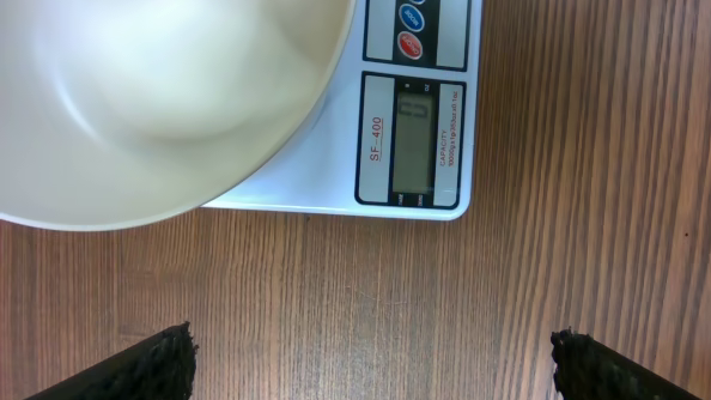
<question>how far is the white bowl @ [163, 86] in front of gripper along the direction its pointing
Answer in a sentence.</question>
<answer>The remaining forward travel before the fingers are even with the white bowl @ [163, 86] is 0.115 meters.</answer>
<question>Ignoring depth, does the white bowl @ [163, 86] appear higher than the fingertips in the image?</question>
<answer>Yes.</answer>
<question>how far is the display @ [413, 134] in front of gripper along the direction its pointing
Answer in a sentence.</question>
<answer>The remaining forward travel before the fingers are even with the display @ [413, 134] is 0.129 meters.</answer>
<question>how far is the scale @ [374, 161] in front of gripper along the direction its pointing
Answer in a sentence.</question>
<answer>The remaining forward travel before the fingers are even with the scale @ [374, 161] is 0.121 meters.</answer>
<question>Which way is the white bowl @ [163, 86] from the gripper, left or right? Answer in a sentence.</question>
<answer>Compared with the jaws, the white bowl @ [163, 86] is off to the left.</answer>
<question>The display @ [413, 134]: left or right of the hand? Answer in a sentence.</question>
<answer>The display @ [413, 134] lies to the gripper's right.</answer>
